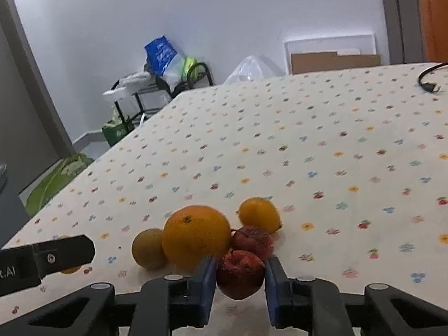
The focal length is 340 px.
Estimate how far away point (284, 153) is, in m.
0.294
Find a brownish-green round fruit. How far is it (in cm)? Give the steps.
Location: (150, 248)
Edge pixels: (144, 230), (153, 270)
Size in pixels = √((153 − 144)² + (270 − 230)²) = 41 px
Actual size ≈ 2.6 cm
Depth = focal length × actual size ÷ size in pixels = 340 × 2.6 ÷ 41 = 21.6 cm
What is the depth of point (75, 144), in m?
2.552
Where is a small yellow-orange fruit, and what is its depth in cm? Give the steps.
Location: (258, 214)
Edge pixels: (239, 207), (282, 221)
Size in pixels = √((282 − 239)² + (221 − 207)²) = 45 px
Actual size ≈ 2.8 cm
Depth = focal length × actual size ÷ size in pixels = 340 × 2.8 ÷ 45 = 21.2 cm
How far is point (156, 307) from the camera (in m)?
0.079
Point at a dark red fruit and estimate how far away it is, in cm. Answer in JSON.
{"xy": [239, 273], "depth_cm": 12.9}
